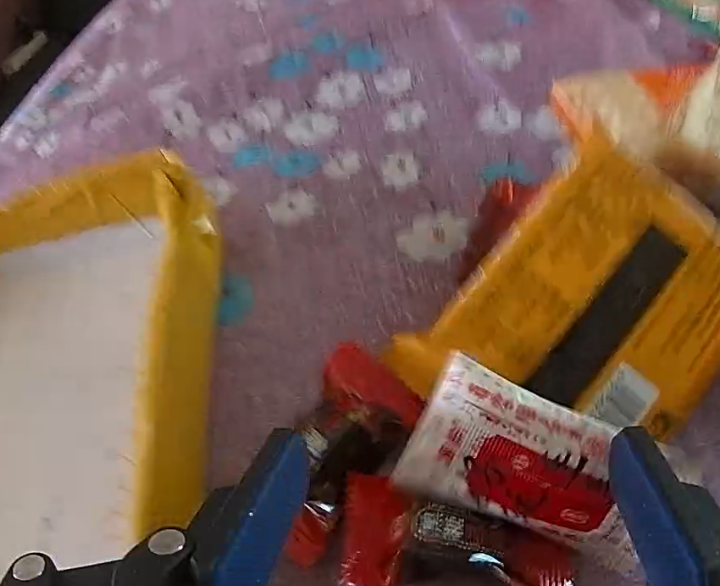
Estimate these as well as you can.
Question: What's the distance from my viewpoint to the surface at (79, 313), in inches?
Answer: It's 8.7 in away.

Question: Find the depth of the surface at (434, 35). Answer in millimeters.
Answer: Close to 273 mm.

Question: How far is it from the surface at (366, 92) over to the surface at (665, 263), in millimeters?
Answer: I'd say 186 mm.

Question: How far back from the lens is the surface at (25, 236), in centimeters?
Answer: About 24.5 cm.

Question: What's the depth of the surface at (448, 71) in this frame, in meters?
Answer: The depth is 0.255 m.

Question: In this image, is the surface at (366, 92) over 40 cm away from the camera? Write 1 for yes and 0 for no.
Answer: 0

